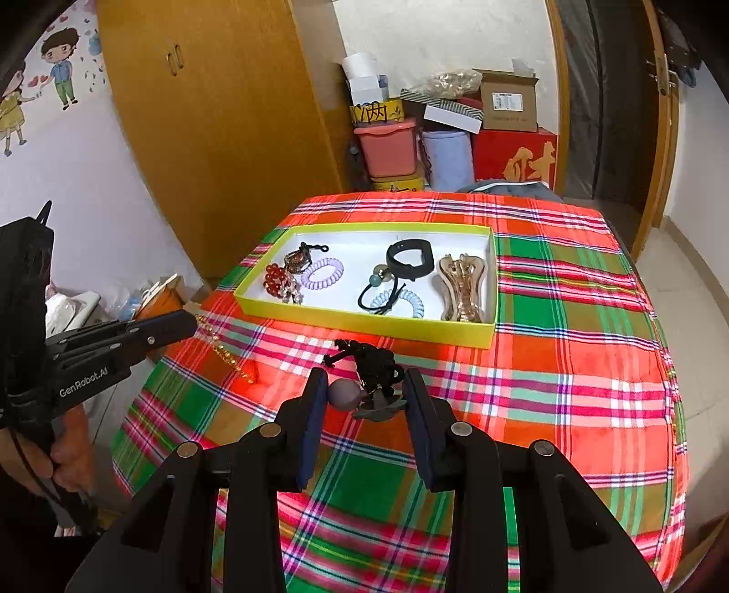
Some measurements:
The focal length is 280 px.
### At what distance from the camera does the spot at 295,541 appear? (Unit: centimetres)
approx. 14.3 centimetres

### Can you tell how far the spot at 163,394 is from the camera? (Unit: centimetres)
approx. 25.9 centimetres

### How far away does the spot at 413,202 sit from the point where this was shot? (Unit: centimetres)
approx. 44.0 centimetres

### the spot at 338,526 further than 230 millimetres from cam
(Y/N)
N

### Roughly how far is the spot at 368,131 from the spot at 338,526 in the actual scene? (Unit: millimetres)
approx. 1054 millimetres

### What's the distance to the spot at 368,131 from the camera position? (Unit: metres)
approx. 0.861 metres

